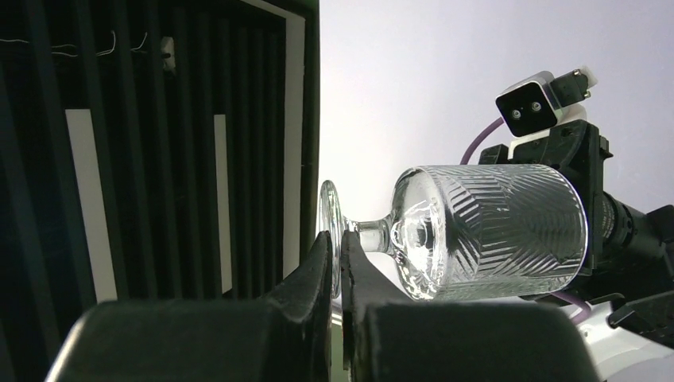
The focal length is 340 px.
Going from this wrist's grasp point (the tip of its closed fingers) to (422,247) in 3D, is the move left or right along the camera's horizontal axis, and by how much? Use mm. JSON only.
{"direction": "right", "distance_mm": 37}

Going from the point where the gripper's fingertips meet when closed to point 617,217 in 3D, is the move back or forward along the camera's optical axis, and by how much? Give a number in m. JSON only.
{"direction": "forward", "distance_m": 0.098}

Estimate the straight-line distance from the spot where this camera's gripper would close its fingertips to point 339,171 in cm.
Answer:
69.7

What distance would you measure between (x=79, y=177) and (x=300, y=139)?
1.45 m

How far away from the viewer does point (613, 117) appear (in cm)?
58.2

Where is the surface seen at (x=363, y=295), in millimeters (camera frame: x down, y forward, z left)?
(23, 80, -5)

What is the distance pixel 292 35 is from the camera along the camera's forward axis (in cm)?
234.9

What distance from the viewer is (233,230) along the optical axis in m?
2.22

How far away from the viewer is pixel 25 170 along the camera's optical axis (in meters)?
1.20

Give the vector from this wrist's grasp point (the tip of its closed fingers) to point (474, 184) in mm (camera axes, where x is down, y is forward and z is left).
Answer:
(-23, 10, -63)

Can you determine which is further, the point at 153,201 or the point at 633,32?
the point at 153,201

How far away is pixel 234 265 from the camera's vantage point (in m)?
2.31

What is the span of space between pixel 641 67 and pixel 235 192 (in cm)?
203.7

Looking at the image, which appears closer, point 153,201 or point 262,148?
point 153,201

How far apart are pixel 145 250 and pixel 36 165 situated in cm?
58.4

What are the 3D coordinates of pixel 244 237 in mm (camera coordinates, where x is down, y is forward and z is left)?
(289, 2335, 651)

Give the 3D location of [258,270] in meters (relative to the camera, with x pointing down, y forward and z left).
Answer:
(0.566, 2.591, 0.615)

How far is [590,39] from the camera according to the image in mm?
568

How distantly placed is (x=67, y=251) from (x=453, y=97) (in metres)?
1.59

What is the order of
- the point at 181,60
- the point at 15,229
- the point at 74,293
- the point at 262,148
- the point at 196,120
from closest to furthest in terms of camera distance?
the point at 15,229 → the point at 74,293 → the point at 181,60 → the point at 196,120 → the point at 262,148

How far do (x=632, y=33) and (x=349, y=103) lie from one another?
1.672 ft

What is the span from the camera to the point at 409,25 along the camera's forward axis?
0.69 m

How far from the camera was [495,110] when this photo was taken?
658 mm

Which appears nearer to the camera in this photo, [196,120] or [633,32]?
[633,32]

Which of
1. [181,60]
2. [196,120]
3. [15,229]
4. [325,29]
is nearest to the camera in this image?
[325,29]

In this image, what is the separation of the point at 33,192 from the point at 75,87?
0.42 metres

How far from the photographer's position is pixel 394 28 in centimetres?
69.8
